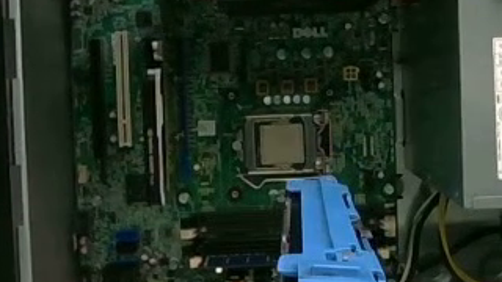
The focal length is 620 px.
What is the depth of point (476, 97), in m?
0.337
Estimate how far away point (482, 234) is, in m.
0.489
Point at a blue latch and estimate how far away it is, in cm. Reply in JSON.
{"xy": [339, 271], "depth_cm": 14.8}
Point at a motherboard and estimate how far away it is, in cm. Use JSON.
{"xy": [206, 104], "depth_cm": 47.0}
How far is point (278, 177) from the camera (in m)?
0.469
